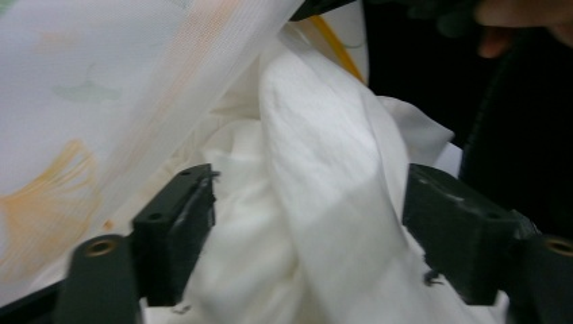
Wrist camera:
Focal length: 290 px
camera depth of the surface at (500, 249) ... 6 cm
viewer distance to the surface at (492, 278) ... 7 cm
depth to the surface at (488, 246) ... 6 cm
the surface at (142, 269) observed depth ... 7 cm
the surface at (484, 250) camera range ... 6 cm
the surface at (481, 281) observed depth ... 7 cm
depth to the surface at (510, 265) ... 6 cm
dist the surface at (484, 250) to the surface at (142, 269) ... 8 cm
